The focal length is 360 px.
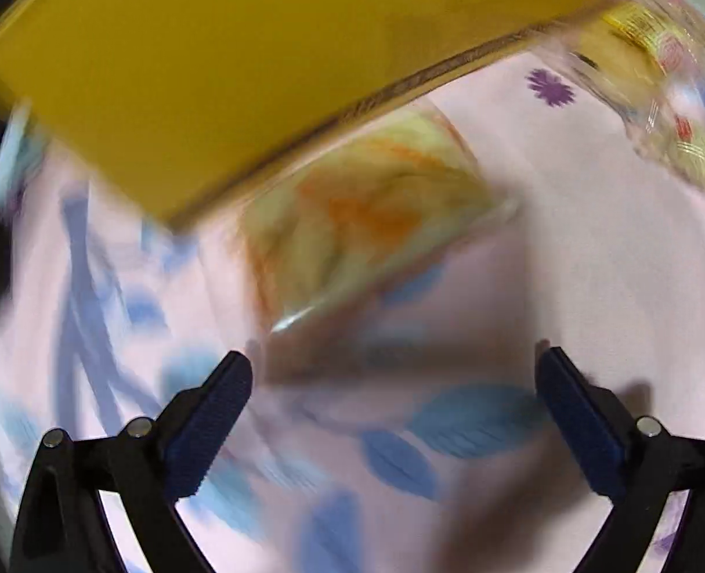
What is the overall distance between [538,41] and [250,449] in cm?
22.9

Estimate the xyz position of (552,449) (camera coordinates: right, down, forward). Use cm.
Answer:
(6.5, 5.7, 9.8)

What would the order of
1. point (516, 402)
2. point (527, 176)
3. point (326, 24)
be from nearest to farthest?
point (326, 24)
point (516, 402)
point (527, 176)

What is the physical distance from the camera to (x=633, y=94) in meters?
0.106

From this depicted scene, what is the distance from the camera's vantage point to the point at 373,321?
123mm

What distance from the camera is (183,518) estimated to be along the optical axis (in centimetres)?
11.4

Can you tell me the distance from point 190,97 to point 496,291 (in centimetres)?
11.7

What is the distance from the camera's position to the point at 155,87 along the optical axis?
76 mm

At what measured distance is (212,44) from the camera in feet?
0.242

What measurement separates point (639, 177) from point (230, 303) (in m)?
0.185

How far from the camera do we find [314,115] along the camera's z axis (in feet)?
0.386

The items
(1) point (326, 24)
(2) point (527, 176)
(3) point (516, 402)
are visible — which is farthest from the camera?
(2) point (527, 176)

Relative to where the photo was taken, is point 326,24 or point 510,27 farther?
point 510,27

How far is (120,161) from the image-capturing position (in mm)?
89

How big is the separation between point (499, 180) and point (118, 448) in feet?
0.503

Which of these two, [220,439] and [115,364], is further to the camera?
[115,364]

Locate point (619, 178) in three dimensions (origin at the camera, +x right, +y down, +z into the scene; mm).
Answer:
(116, -45, 118)

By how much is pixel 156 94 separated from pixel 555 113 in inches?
6.40

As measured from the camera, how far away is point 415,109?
0.140 meters

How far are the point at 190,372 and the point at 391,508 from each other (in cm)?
9.0

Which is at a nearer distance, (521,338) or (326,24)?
(326,24)

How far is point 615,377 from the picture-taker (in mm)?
99

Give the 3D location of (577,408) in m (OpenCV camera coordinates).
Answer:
(0.059, 0.035, 0.078)
